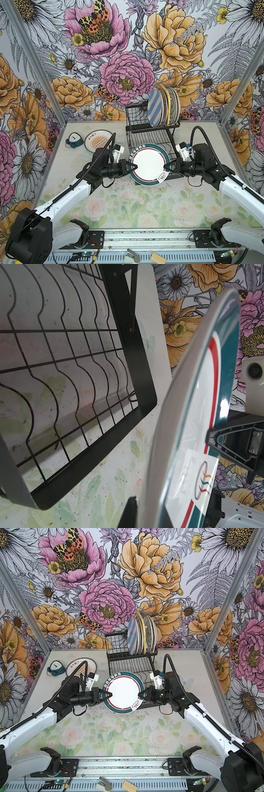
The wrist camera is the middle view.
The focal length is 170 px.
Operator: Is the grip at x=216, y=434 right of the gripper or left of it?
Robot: Right.
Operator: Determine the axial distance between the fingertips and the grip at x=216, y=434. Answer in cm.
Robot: 10.3 centimeters.
